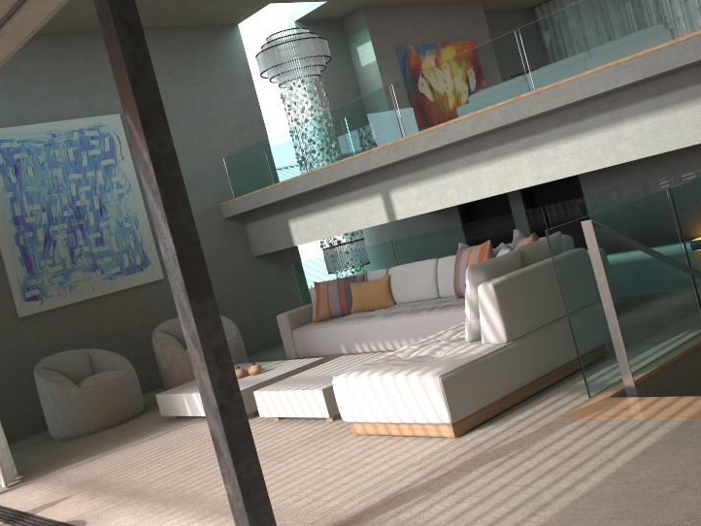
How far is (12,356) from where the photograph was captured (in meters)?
9.36

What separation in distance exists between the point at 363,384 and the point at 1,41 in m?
3.09

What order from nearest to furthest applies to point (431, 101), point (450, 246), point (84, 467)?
point (84, 467) < point (431, 101) < point (450, 246)

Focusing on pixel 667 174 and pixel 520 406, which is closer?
pixel 520 406

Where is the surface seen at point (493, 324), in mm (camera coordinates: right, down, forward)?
(852, 366, 5084)

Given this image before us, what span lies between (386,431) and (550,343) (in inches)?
44.9

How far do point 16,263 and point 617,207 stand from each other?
266 inches

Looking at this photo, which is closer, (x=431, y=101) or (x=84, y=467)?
(x=84, y=467)

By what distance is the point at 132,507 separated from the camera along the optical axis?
17.3 feet

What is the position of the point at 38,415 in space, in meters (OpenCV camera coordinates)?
(-3.32, 1.62, 9.45)

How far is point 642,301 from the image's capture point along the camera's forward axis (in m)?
5.23

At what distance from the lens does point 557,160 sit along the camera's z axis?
7293 millimetres

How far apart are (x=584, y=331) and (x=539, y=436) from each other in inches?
30.5

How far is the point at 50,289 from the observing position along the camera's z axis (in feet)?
31.7

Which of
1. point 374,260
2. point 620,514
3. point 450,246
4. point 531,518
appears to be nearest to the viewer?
point 620,514

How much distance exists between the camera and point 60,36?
10.1m

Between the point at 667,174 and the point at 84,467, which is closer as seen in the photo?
the point at 84,467

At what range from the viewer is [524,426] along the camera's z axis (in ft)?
15.1

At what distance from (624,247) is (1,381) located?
22.4 ft

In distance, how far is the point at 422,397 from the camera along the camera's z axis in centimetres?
480

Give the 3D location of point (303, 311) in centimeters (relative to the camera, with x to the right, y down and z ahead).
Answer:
(-48, 50, 898)

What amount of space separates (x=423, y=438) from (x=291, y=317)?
13.4 ft

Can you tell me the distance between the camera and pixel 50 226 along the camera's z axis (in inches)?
383
